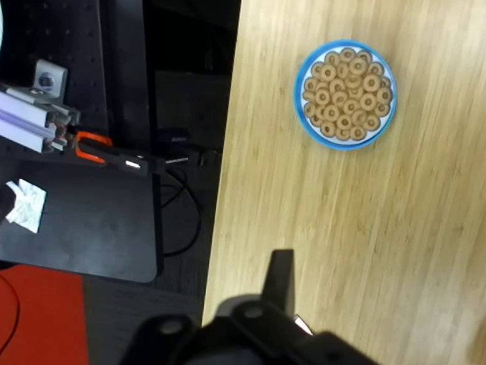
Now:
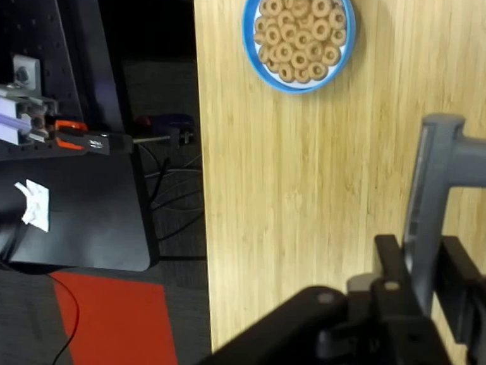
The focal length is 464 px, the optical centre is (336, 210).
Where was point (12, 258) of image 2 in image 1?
out of view
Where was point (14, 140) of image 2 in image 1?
[35, 147]
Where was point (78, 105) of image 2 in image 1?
[105, 119]
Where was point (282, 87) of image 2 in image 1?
[321, 140]
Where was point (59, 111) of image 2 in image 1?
[80, 121]
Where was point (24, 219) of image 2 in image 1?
[9, 217]
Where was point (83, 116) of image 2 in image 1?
[108, 130]
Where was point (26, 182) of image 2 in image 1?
[19, 181]
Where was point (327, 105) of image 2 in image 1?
[352, 157]
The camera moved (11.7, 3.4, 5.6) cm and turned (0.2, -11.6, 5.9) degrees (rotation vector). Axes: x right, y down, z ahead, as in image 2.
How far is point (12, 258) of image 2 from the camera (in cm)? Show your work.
Match in image 1: out of view, so can't triangulate
Estimated depth: about 63.9 cm
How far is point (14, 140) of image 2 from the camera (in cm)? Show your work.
Match in image 1: (35, 147)
Lens distortion: small
With the camera's turn undone = (35, 147) rotated by (-0.2, 11.6, -5.9) degrees = (150, 178)
Shift in x = 150 - 14 = 136 px
Pixels from centre = 150 - 336 = -186 px
Depth = (focal length * move right - pixels from centre * move ahead) / shift = (464 * 11.7 - (-186) * 5.6) / 136 = (5428.8 - (-1041.6)) / 136 = 6470.4 / 136 = 47.6 cm
